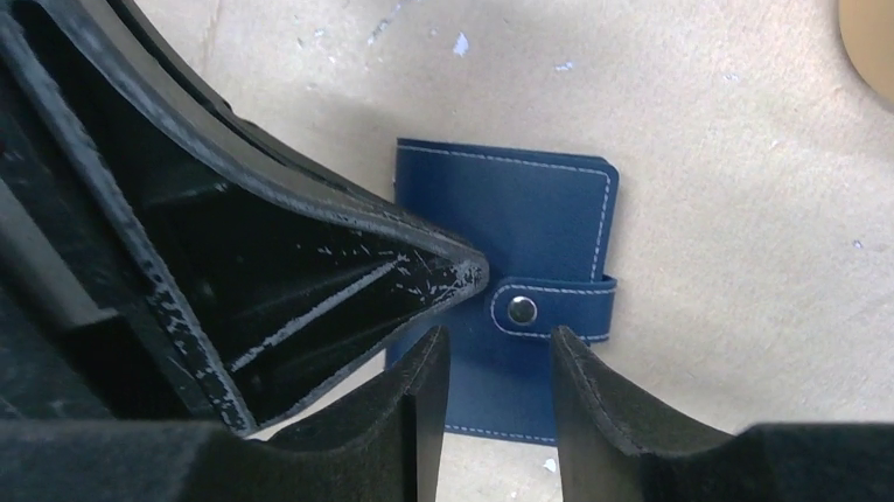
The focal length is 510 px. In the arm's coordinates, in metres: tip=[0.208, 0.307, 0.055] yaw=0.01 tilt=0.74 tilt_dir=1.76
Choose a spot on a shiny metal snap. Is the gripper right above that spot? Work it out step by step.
Shiny metal snap: at (521, 306)
Where the gripper would land: (511, 318)
Offset right in the image ~ 0.003 m
Offset up in the image ~ 0.005 m
Image right, in the arm's axes = (cos(yaw), sin(yaw)) = (cos(0.01), sin(0.01)) = (1.000, 0.010)
Image up, in the arm's axes = (-sin(yaw), cos(yaw)) = (-0.010, 1.000)
Move = offset right * image right + offset up * image up = 0.003 * (1.000, 0.010) + 0.005 * (-0.010, 1.000) = (0.003, 0.005) m
New position = tip + move = (0.208, 0.307) + (0.003, 0.005) = (0.211, 0.312) m
Length of the move = sqrt(0.003**2 + 0.005**2) = 0.006 m
Lined up (within 0.02 m)? 0.006 < 0.02, so yes
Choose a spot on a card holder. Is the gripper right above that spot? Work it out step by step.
Card holder: at (524, 201)
Where the gripper would land: (511, 318)
Offset right in the image ~ 0.003 m
Offset up in the image ~ 0.040 m
Image right, in the arm's axes = (cos(yaw), sin(yaw)) = (cos(0.01), sin(0.01)) = (1.000, 0.010)
Image up, in the arm's axes = (-sin(yaw), cos(yaw)) = (-0.010, 1.000)
Move = offset right * image right + offset up * image up = 0.003 * (1.000, 0.010) + 0.040 * (-0.010, 1.000) = (0.003, 0.040) m
New position = tip + move = (0.208, 0.307) + (0.003, 0.040) = (0.211, 0.347) m
Length of the move = sqrt(0.003**2 + 0.040**2) = 0.040 m
Lined up (within 0.02 m)? 0.040 >= 0.02, so no
